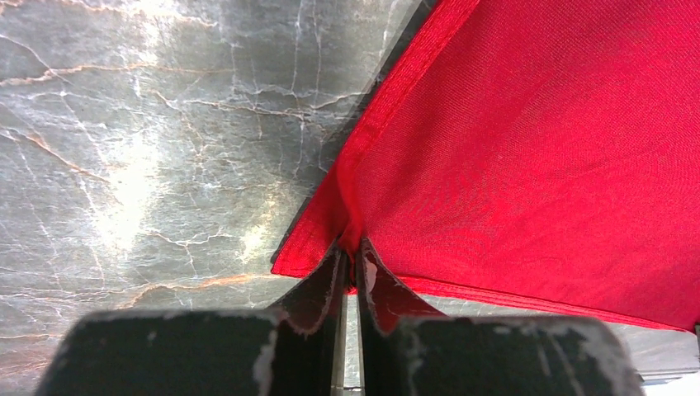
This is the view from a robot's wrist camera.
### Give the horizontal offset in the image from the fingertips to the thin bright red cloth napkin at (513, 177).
I need to move sideways to line up with the thin bright red cloth napkin at (513, 177), and the move is 6.4 cm to the right.

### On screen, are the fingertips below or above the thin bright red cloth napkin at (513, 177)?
In the picture, the fingertips are below the thin bright red cloth napkin at (513, 177).

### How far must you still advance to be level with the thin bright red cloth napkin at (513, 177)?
Moving straight along its axis, the tool tip reaches the level of the thin bright red cloth napkin at (513, 177) after 1.4 cm.

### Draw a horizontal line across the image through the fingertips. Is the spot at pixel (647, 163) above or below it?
The spot at pixel (647, 163) appears above the fingertips in the image.

